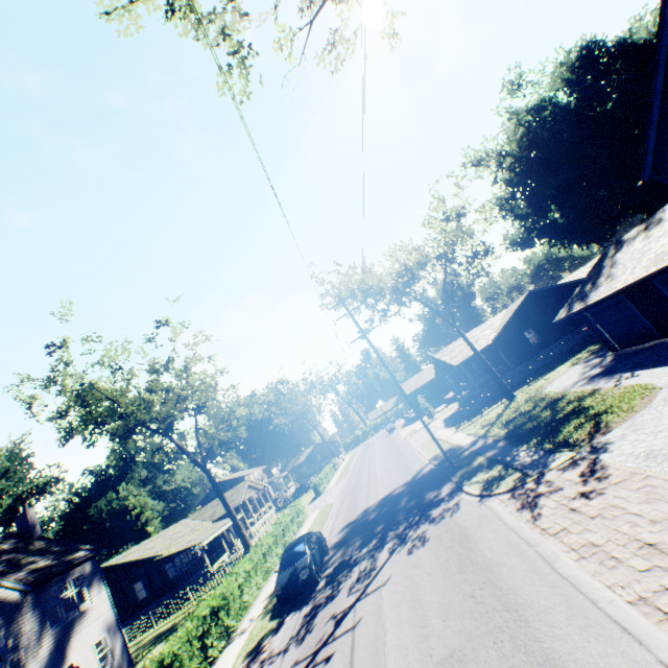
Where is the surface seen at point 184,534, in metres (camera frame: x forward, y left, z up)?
(38.09, 17.08, -22.92)

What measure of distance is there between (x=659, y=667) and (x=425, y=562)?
7166 mm

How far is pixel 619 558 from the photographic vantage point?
646 centimetres

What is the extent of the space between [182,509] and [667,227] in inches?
3394

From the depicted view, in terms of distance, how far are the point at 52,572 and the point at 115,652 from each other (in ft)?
20.4

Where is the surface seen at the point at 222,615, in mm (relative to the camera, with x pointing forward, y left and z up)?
(15164, 5047, -12771)

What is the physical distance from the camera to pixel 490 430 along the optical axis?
21.6m

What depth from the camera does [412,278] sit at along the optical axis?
107 feet

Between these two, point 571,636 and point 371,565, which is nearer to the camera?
point 571,636

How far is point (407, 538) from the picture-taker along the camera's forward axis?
44.5ft

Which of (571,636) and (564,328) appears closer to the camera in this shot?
(571,636)

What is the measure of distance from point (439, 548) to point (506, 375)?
85.4 feet

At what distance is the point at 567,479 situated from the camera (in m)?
10.3

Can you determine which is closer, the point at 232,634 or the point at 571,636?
the point at 571,636

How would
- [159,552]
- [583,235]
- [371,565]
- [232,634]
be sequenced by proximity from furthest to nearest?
[583,235]
[159,552]
[232,634]
[371,565]

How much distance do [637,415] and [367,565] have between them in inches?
447

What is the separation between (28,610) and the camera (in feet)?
57.4

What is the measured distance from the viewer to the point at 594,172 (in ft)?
130

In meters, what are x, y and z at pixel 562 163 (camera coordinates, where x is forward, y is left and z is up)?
(39.44, -26.93, 20.15)

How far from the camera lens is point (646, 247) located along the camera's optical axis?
56.2 feet

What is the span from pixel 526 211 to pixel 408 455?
34732 millimetres

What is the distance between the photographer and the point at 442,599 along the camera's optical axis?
8617mm

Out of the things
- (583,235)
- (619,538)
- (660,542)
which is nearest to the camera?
(660,542)
